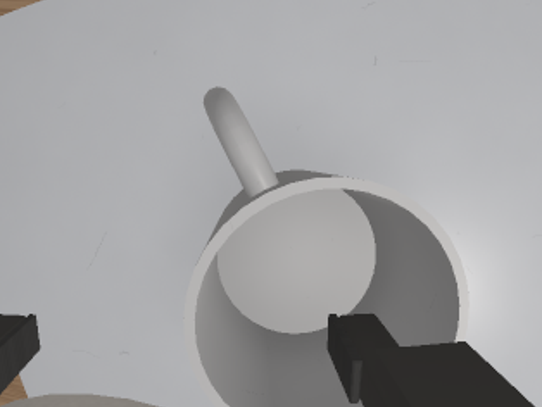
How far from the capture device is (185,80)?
0.223 metres

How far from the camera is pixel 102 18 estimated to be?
219mm

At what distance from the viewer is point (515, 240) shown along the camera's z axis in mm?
237

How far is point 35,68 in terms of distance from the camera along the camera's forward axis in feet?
0.719

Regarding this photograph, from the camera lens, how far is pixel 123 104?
223 millimetres

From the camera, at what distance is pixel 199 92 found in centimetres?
22.4

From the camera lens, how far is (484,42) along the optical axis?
0.747 ft

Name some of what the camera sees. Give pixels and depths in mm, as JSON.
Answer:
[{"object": "mug", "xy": [304, 283], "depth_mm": 229}]
